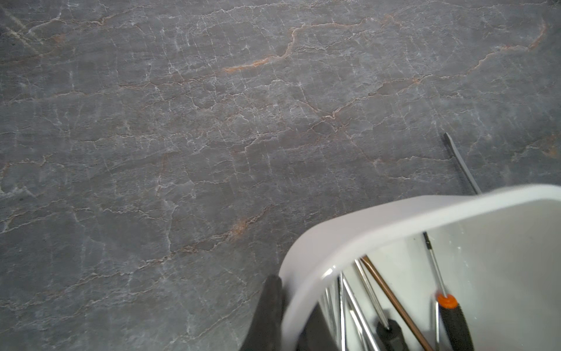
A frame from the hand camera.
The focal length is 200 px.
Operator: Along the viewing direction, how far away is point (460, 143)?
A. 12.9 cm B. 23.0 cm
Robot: B
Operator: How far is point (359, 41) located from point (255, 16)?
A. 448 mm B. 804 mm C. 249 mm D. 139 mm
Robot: D
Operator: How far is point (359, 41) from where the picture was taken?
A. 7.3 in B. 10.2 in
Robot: B
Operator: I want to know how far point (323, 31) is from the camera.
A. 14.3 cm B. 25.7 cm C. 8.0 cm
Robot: B
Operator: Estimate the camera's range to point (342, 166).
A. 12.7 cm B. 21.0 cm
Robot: B
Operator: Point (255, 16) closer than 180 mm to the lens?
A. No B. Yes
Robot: A
